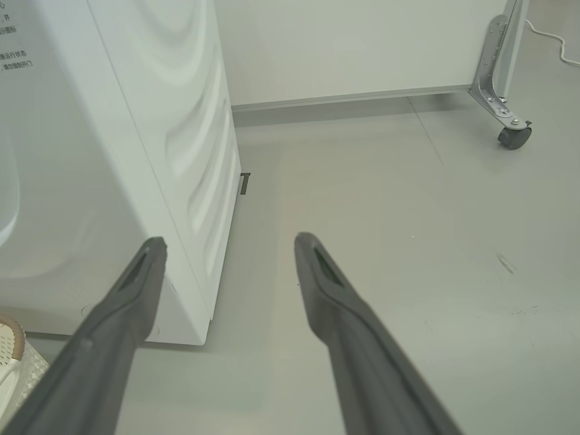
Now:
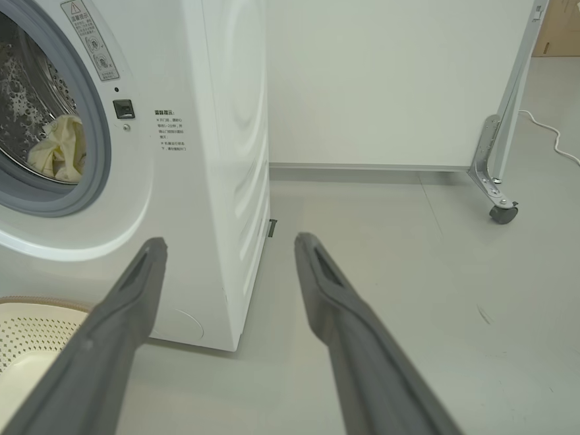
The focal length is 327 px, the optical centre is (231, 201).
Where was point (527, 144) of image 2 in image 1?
[530, 55]
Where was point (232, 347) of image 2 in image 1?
[199, 340]
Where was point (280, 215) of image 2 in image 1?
[254, 168]
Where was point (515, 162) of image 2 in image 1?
[519, 77]
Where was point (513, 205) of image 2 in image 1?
[526, 125]
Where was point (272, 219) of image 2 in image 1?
[244, 173]
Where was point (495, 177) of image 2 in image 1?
[500, 95]
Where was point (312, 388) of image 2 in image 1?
[303, 379]
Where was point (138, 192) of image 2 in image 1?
[4, 154]
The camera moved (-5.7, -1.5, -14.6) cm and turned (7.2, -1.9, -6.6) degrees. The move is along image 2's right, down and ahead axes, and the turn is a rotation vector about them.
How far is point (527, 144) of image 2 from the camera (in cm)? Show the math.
Same point in image 1: (530, 55)
Lens distortion: too large to triangulate
Estimated depth ~ 115.6 cm
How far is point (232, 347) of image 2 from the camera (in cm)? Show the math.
Same point in image 1: (199, 340)
Lens distortion: small
Corrected for the turn = (199, 340) rotated by (-7.2, 1.9, 6.6) degrees = (189, 386)
Shift in x = 189 - 232 = -43 px
Pixels from centre = 189 - 231 = -42 px
Depth = (focal length * move right - pixels from centre * move ahead) / shift = (327 * (-5.7) - (-42) * (-14.6)) / (-43) = (-1863.9 - 613.2) / (-43) = -2477.1 / (-43) = 57.6 cm
